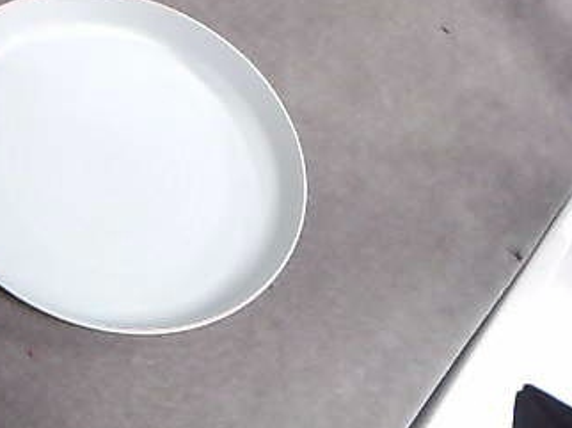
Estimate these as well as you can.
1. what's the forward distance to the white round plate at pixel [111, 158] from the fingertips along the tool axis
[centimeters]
27.4
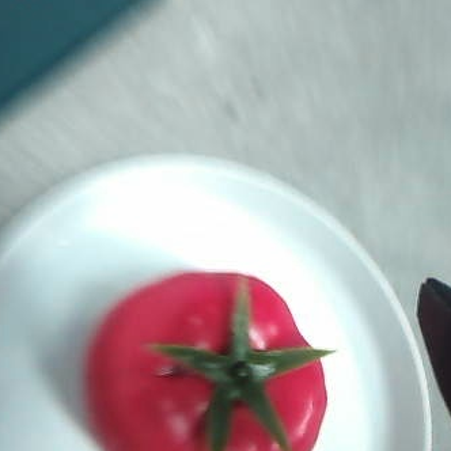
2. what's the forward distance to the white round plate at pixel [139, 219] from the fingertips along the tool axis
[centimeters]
15.0
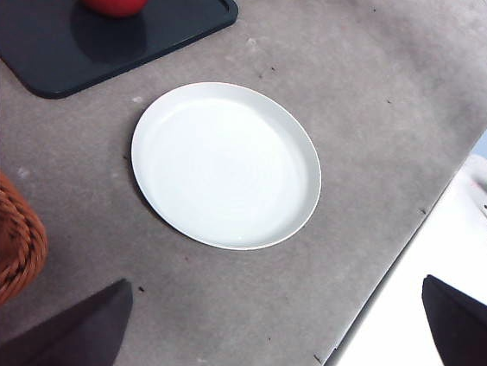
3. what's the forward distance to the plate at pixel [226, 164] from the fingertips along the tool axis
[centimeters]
27.4
